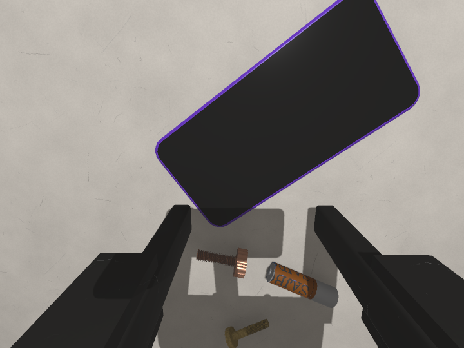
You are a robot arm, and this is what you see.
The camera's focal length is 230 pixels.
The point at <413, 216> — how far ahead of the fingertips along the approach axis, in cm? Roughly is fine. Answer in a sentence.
That'd be 1 cm.
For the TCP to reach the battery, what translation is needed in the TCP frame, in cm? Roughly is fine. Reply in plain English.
To get to the battery: 4 cm right, 5 cm down and 0 cm forward.
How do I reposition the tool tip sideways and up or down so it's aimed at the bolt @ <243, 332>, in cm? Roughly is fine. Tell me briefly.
Roughly 0 cm left and 10 cm down.
